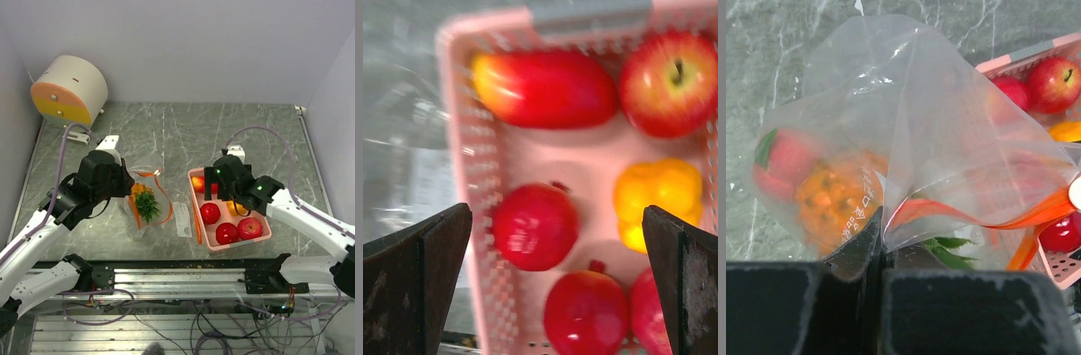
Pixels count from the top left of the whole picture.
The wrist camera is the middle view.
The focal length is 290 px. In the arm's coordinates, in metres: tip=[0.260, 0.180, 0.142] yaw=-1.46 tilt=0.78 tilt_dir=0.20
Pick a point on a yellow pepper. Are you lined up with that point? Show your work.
Yellow pepper: pixel (658, 196)
Where the gripper would land if it went straight down: (577, 178)
Error right in the picture ≈ 0.060 m
Error up in the picture ≈ -0.003 m
Picture right, in the arm's axes = (cos(yaw), sin(yaw)) = (cos(-1.46), sin(-1.46)) = (0.111, -0.994)
Picture up, in the arm's axes = (-sin(yaw), cos(yaw)) = (0.994, 0.111)
Move = error right × picture right + error up × picture up = 0.060 × (0.111, -0.994) + (-0.003) × (0.994, 0.111) = (0.004, -0.060) m
New position = tip + move = (0.260, 0.180) + (0.004, -0.060) = (0.264, 0.120) m
Distance to move = √(0.004² + (-0.060)²) = 0.060 m
Lined up (within 0.02 m)? 0.060 ≥ 0.02, so no
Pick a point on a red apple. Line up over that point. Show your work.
Red apple: pixel (671, 82)
Where the gripper would land if it went straight down: (577, 178)
Error right in the picture ≈ 0.069 m
Error up in the picture ≈ 0.075 m
Picture right, in the arm's axes = (cos(yaw), sin(yaw)) = (cos(-1.46), sin(-1.46)) = (0.111, -0.994)
Picture up, in the arm's axes = (-sin(yaw), cos(yaw)) = (0.994, 0.111)
Move = error right × picture right + error up × picture up = 0.069 × (0.111, -0.994) + 0.075 × (0.994, 0.111) = (0.082, -0.060) m
New position = tip + move = (0.260, 0.180) + (0.082, -0.060) = (0.342, 0.120) m
Distance to move = √(0.082² + (-0.060)²) = 0.102 m
Already lined up (within 0.02 m)? 0.102 ≥ 0.02, so no
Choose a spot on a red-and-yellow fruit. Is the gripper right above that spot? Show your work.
Red-and-yellow fruit: pixel (547, 87)
Where the gripper would land if it went straight down: (577, 178)
Error right in the picture ≈ -0.019 m
Error up in the picture ≈ 0.075 m
Picture right, in the arm's axes = (cos(yaw), sin(yaw)) = (cos(-1.46), sin(-1.46)) = (0.111, -0.994)
Picture up, in the arm's axes = (-sin(yaw), cos(yaw)) = (0.994, 0.111)
Move = error right × picture right + error up × picture up = -0.019 × (0.111, -0.994) + 0.075 × (0.994, 0.111) = (0.072, 0.027) m
New position = tip + move = (0.260, 0.180) + (0.072, 0.027) = (0.332, 0.207) m
Distance to move = √(0.072² + 0.027²) = 0.077 m
Lined up (within 0.02 m)? 0.077 ≥ 0.02, so no
